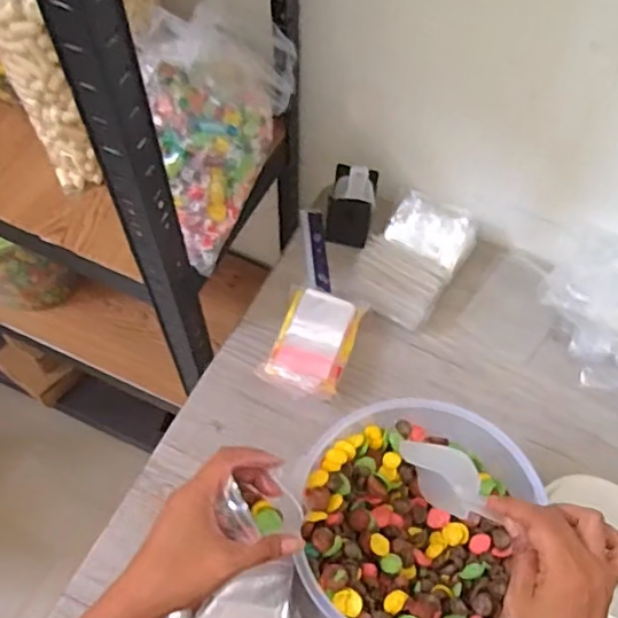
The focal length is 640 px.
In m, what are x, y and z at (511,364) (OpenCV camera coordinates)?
(0.251, 0.073, 0.778)

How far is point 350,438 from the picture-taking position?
545mm

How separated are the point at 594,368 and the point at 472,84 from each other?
35.4 cm

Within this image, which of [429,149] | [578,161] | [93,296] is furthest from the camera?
[93,296]

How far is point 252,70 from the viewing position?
71.2 cm

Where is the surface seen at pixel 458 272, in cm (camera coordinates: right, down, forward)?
(19.4, -4.0, 83.8)

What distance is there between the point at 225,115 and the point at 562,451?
526 millimetres

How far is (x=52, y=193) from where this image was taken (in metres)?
0.80

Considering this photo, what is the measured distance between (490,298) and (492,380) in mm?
110

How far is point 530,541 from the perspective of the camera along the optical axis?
407 millimetres

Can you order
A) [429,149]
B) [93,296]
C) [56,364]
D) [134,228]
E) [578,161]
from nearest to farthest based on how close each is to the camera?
[134,228]
[578,161]
[429,149]
[93,296]
[56,364]

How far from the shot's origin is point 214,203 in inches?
28.29

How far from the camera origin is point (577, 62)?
0.65 meters

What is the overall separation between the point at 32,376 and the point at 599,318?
1114 mm

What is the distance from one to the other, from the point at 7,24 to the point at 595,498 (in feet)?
2.42

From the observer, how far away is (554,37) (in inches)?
25.72

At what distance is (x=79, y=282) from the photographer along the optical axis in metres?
1.11

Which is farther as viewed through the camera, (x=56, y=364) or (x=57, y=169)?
(x=56, y=364)

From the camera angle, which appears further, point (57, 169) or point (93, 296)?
point (93, 296)

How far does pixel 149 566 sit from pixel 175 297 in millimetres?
371

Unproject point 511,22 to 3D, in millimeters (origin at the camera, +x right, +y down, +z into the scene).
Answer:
(200, -270, 673)

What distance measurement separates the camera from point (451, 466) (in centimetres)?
49.4
